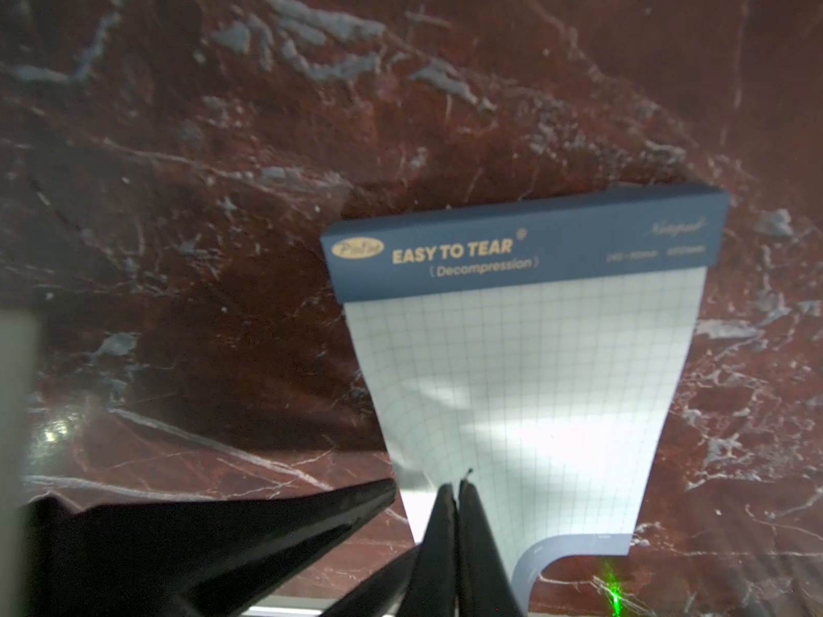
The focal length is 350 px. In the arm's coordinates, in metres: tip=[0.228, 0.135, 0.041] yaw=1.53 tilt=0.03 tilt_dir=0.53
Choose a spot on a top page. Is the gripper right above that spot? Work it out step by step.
Top page: at (525, 384)
Where the gripper would land: (455, 411)
Offset right in the image ≈ 0.024 m
Offset up in the image ≈ 0.012 m
Image right, in the arm's axes = (cos(yaw), sin(yaw)) = (cos(1.53), sin(1.53)) = (0.041, 0.999)
Image up, in the arm's axes = (-sin(yaw), cos(yaw)) = (-0.999, 0.041)
Move = offset right * image right + offset up * image up = 0.024 * (0.041, 0.999) + 0.012 * (-0.999, 0.041) = (-0.011, 0.024) m
Goal = tip + move = (0.228, 0.135) + (-0.011, 0.024) = (0.217, 0.159) m
Length of the move = sqrt((-0.011)^2 + 0.024^2) = 0.026 m
Lined up (within 0.02 m)? 0.026 >= 0.02, so no
